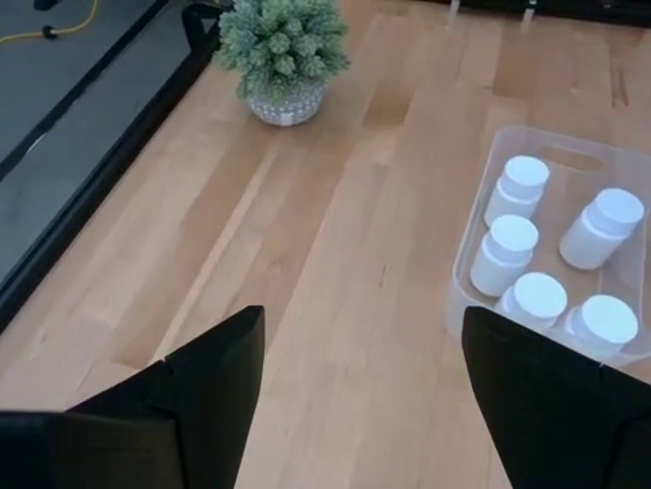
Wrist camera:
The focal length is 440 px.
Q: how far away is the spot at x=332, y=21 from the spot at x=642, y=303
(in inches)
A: Roughly 16.4 in.
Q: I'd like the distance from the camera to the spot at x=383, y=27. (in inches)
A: Roughly 26.9 in.
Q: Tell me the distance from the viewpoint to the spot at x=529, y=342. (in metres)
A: Roughly 0.083 m.
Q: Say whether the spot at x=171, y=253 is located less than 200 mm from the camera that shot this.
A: Nope.
